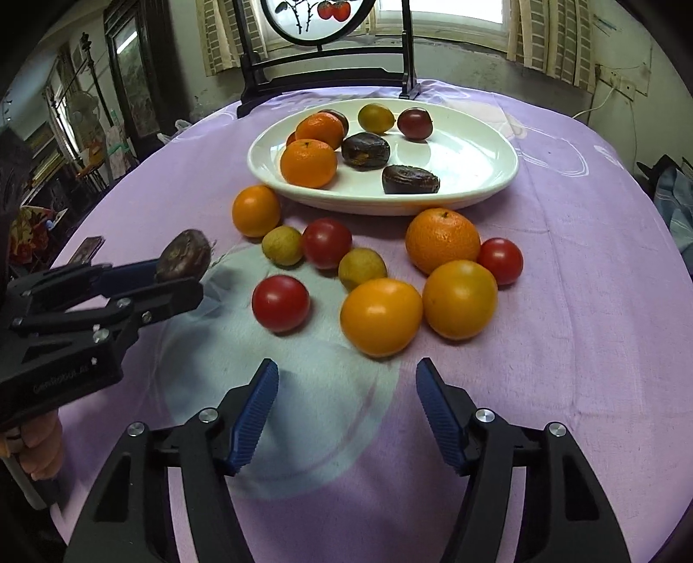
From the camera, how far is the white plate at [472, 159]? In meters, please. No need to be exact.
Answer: Roughly 0.22 m.
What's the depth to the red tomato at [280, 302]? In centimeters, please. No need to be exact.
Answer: 13 cm.
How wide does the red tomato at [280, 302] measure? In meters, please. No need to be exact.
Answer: Roughly 0.03 m.
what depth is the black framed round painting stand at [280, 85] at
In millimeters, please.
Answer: 431 mm from the camera.
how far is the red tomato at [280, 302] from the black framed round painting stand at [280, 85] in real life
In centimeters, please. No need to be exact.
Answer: Around 56 cm.
